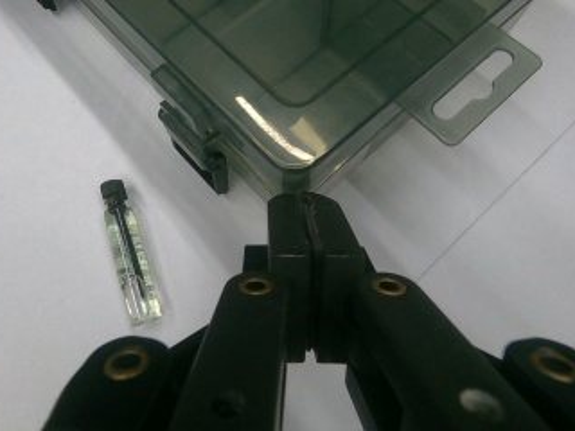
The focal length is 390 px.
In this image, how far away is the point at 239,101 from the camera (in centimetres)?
9.5

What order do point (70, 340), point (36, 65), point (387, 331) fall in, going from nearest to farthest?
point (387, 331)
point (70, 340)
point (36, 65)

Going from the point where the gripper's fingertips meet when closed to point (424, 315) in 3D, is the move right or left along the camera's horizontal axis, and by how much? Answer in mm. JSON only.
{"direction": "right", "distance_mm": 19}

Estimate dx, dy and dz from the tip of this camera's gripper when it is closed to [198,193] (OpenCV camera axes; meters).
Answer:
(-0.036, -0.015, 0.029)

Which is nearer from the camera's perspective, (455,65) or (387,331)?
(387,331)

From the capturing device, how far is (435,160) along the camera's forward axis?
14.6 cm

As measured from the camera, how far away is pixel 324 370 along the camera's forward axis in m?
0.12

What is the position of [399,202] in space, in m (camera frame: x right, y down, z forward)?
(0.040, -0.005, 0.141)

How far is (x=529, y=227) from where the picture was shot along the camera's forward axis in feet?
0.45

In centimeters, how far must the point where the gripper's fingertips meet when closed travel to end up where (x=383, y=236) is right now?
3.8

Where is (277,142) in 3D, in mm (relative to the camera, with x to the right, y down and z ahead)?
(-2, -17, 91)

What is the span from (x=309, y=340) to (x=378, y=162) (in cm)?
8.5

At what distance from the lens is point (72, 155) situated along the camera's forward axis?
0.15m

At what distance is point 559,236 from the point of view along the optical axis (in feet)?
0.45

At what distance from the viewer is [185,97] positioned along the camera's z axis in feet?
0.34

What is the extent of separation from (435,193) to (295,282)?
0.09 metres

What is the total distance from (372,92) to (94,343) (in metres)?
0.12

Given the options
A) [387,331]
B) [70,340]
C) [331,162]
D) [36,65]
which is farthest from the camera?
[36,65]

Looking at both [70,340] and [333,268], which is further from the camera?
[70,340]

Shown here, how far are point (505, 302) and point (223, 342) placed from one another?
0.11m

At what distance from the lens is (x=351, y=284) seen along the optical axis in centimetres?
7.5

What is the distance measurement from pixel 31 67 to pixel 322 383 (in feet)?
0.55

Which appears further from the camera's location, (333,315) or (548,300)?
(548,300)

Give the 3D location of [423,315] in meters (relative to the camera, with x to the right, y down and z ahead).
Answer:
(0.022, 0.016, 0.064)

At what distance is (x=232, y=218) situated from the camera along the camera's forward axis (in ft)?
0.45

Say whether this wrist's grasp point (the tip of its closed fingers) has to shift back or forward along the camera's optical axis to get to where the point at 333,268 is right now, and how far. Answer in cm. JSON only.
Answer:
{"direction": "back", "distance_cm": 3.9}

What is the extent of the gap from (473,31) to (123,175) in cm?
12.2
